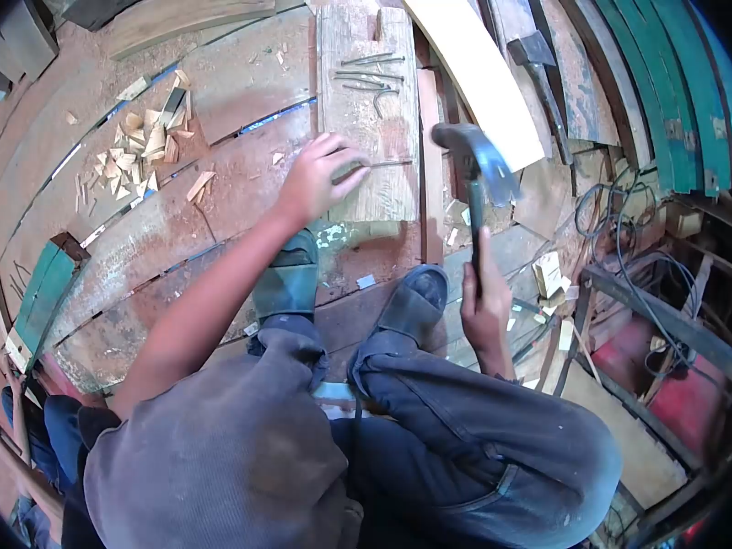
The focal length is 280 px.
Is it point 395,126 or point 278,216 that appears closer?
point 278,216

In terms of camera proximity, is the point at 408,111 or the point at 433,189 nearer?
the point at 408,111

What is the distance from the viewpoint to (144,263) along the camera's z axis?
0.403m

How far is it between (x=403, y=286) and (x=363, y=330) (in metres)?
0.122

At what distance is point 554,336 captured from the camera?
0.693 metres

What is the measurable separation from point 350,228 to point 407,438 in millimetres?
329

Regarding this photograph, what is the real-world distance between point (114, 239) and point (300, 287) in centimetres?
39.3

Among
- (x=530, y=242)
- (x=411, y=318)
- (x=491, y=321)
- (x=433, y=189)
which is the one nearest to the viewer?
(x=491, y=321)

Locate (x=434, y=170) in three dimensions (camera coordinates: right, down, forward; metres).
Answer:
(0.111, -0.165, 0.417)

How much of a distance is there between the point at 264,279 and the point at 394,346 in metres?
0.233

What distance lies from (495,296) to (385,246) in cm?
23.6

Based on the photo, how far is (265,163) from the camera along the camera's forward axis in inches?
15.41

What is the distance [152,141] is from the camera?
32.7cm

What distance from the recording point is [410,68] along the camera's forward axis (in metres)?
0.320

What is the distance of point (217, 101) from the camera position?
0.337m

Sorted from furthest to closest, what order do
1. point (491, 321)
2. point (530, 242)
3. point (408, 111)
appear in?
point (530, 242)
point (408, 111)
point (491, 321)

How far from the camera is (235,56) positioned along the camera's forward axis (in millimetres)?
308

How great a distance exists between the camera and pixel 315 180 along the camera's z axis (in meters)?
0.301

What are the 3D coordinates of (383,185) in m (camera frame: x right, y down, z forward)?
(0.025, -0.125, 0.380)

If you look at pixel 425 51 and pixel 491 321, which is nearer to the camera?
pixel 491 321

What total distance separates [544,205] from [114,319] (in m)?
0.984

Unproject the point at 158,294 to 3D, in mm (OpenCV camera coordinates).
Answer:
(-395, 40, 427)

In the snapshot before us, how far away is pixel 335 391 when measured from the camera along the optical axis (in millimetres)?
563
